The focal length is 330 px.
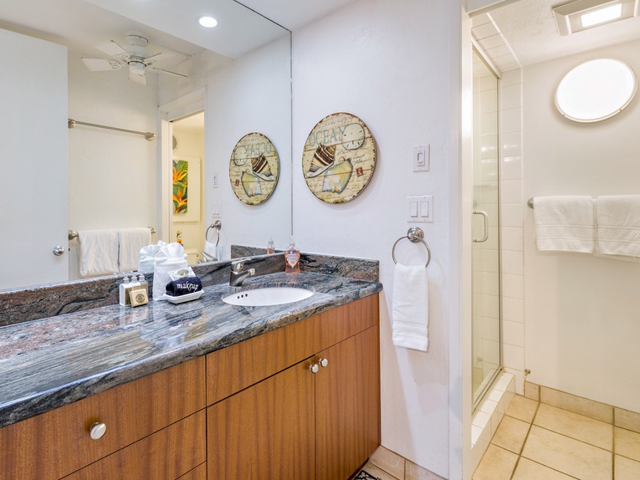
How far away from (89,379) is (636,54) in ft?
9.02

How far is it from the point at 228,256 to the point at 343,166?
746 mm

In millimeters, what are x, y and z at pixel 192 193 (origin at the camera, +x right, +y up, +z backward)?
(-587, 214, -1539)

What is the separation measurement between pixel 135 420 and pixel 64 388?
0.17 m

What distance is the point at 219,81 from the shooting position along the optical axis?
166cm

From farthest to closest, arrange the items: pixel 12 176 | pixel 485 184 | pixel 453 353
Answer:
pixel 485 184
pixel 453 353
pixel 12 176

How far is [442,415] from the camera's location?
142 centimetres

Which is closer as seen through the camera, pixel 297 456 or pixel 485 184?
pixel 297 456

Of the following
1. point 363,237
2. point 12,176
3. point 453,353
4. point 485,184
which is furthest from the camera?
point 485,184

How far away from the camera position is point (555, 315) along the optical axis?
2.10m

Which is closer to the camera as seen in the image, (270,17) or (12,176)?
(12,176)

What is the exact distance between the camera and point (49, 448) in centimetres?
61

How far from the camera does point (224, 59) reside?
1.69m

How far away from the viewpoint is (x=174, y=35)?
1.44m

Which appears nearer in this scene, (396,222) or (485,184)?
(396,222)

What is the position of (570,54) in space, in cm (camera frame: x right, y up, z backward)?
(147, 109, -199)

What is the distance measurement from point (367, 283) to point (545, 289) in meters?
1.33

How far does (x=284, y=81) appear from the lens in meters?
1.95

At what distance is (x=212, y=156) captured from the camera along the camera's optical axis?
65.0 inches

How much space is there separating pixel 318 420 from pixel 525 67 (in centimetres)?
239

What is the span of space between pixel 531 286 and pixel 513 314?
226 millimetres

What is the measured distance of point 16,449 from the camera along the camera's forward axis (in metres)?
0.58

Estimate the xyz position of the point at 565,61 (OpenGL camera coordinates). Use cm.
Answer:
(146, 107, -202)
